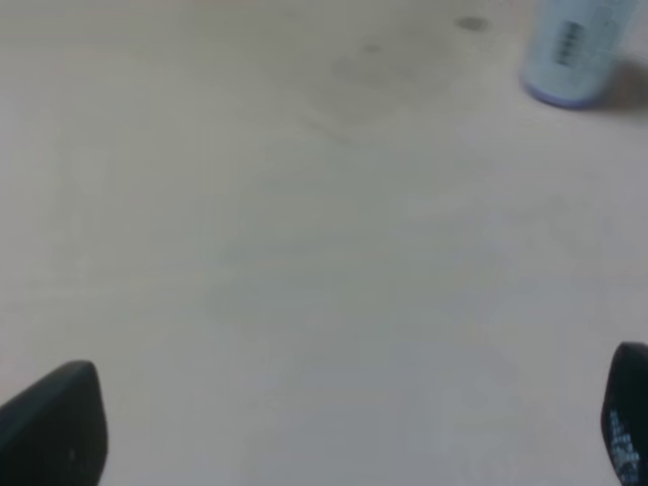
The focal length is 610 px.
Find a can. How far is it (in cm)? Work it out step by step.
Pixel: (572, 52)
Opposite edges: (533, 35), (614, 59)
Size in pixels = sqrt((614 - 533)^2 + (59 - 35)^2) = 84 px
Real size: about 6.3 cm
Depth = focal length * real size / size in pixels = 610 * 6.3 / 84 = 45.8 cm
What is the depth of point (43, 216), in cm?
39.6
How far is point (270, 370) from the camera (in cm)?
35.1
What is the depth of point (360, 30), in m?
0.501
